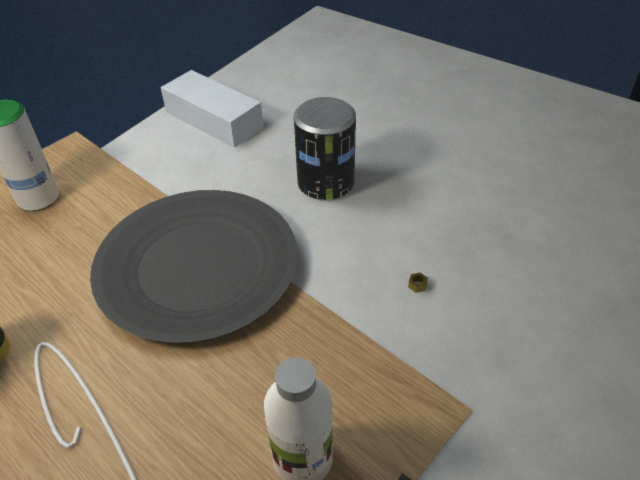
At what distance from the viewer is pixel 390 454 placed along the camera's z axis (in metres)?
0.549

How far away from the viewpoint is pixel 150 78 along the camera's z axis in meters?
2.212

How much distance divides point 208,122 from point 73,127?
132.5 cm

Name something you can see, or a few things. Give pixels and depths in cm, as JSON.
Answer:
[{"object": "bottle", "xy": [299, 422], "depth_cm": 46.0}, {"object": "can", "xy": [24, 160], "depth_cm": 72.6}]

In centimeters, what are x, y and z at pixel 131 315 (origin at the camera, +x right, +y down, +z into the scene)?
(-19.6, 7.9, 64.6)

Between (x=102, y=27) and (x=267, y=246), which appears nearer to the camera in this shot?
(x=267, y=246)

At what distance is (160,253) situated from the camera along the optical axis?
72.0 cm

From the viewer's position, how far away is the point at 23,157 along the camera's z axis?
72.3cm

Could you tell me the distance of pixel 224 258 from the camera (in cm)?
71.2

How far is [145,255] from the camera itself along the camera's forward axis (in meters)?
0.718

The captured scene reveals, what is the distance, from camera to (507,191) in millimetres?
792

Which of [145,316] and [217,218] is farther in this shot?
[217,218]

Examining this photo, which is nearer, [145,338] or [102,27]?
[145,338]

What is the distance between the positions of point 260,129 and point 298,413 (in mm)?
527

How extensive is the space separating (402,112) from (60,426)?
2.024ft

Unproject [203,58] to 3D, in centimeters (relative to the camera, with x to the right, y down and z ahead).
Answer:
(-43.2, -67.3, 230.2)

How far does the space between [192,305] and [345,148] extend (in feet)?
0.832

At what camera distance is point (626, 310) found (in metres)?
0.657
